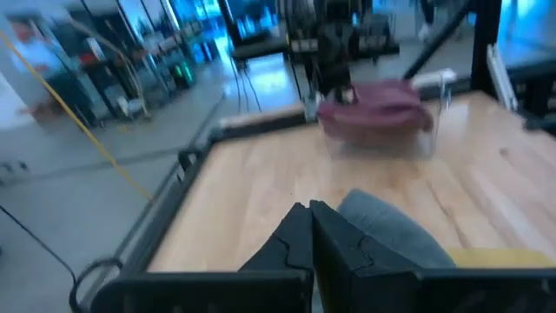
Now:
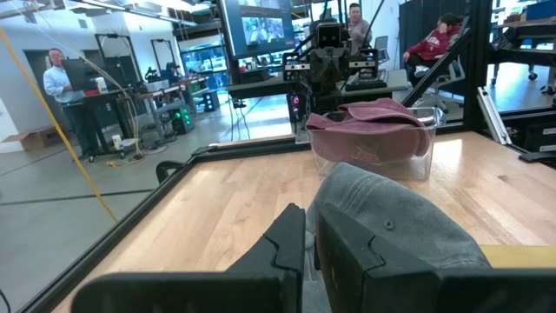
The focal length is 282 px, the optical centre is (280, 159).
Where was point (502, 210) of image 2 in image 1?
[498, 191]
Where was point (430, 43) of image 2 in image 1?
out of view
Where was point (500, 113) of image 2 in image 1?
[509, 69]
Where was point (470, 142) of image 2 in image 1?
[476, 104]
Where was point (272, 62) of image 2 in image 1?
[272, 12]
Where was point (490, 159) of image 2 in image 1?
[494, 127]
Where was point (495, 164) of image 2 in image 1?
[498, 133]
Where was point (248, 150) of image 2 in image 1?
[261, 129]
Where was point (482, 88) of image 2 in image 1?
[492, 45]
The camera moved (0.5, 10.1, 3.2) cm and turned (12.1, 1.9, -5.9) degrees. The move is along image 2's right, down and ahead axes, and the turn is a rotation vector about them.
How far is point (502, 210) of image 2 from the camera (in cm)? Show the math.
Match in image 1: (498, 191)
Lens distortion: small
With the camera's turn undone = (498, 191) rotated by (-12.1, -1.9, 5.9) degrees = (487, 275)
Shift in y = 275 - 210 = 65 px
Pixels from centre = 275 - 159 = 116 px
Depth = (focal length * move down - pixels from centre * move ahead) / shift = (282 * 10.1 - 116 * 3.2) / 65 = (2848.2 - 371.2) / 65 = 2477 / 65 = 38.1 cm
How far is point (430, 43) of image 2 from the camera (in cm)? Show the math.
Match in image 1: out of view, so can't triangulate
Depth ≈ 355.5 cm
